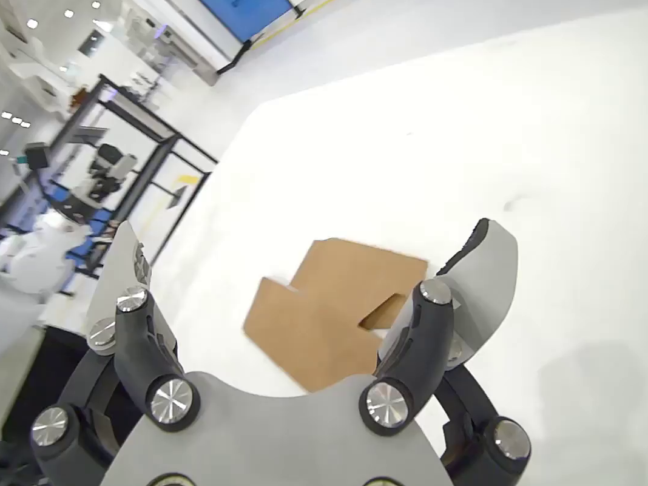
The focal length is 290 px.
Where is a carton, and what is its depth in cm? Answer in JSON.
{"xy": [326, 317], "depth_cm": 31.4}
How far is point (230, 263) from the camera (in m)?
0.51
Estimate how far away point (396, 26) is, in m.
1.87
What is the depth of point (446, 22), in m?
1.52
